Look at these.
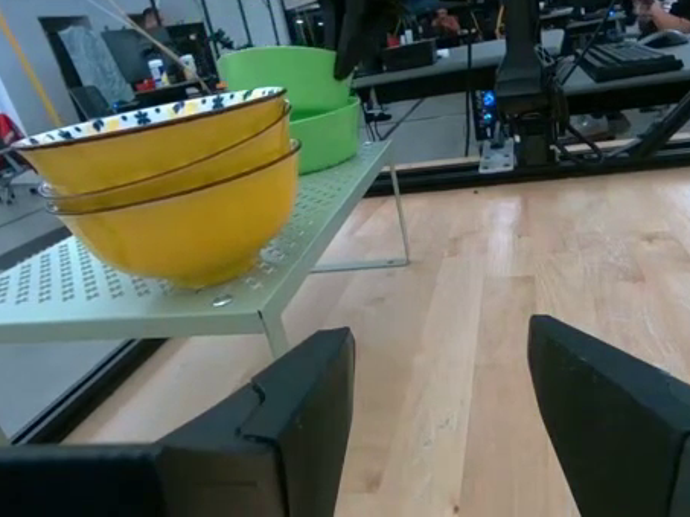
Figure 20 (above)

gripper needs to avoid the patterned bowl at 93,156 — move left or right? right
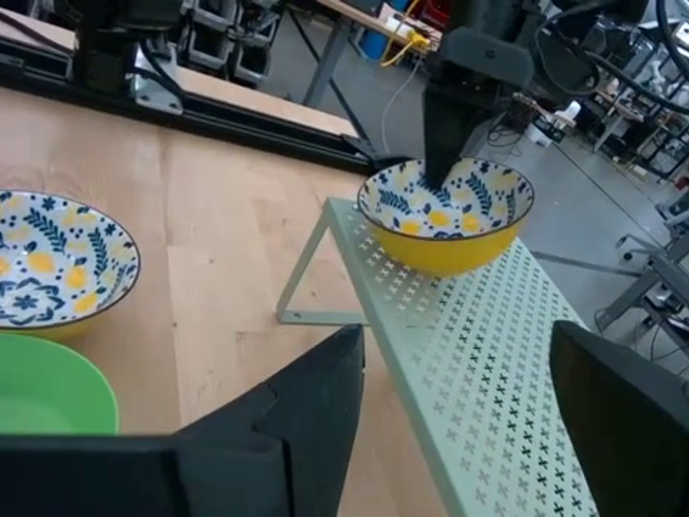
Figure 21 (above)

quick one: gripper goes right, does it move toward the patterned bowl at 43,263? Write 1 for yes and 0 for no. 0
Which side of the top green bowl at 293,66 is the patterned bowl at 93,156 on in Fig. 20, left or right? left
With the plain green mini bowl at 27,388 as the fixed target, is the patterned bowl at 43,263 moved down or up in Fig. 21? down
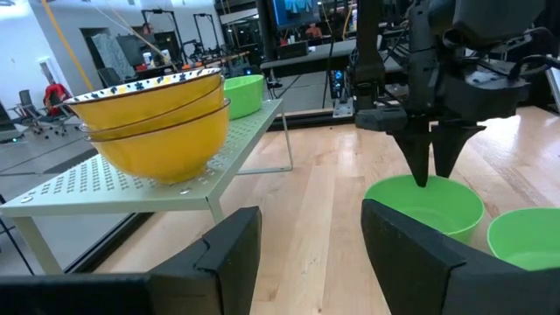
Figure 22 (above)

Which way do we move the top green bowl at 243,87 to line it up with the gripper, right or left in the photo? right
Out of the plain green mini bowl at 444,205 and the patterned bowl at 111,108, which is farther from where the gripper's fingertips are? plain green mini bowl
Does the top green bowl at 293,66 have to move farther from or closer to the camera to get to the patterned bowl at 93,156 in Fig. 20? closer
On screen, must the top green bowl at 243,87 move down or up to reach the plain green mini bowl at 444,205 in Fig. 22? down
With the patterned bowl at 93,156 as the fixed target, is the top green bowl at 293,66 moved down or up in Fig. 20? down
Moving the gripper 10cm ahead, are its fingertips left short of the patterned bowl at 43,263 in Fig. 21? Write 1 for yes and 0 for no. 1
